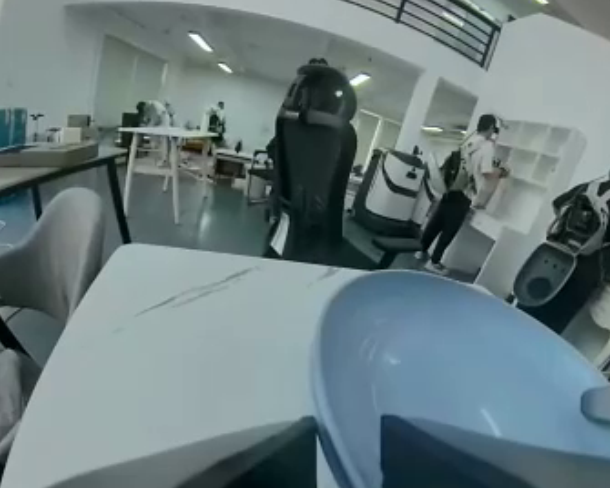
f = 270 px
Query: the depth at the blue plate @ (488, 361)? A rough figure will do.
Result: 16 cm.
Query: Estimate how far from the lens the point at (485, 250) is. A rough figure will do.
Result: 263 cm.
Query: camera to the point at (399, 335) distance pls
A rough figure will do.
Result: 17 cm.
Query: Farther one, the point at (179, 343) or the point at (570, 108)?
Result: The point at (570, 108).
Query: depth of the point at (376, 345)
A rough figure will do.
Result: 16 cm.
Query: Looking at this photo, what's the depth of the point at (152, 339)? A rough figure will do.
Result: 22 cm.
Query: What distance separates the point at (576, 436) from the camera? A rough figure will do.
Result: 10 cm.
